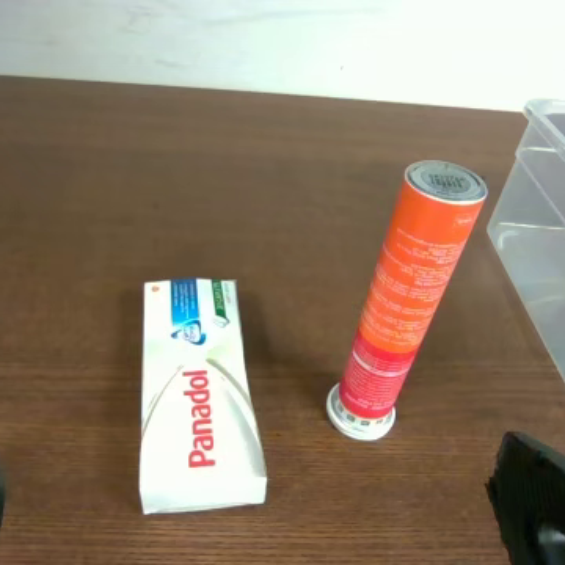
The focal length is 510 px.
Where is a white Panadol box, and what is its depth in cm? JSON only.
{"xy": [200, 444], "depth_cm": 21.0}
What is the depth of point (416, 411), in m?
0.266
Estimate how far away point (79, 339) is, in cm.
28.4
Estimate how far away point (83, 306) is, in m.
0.303
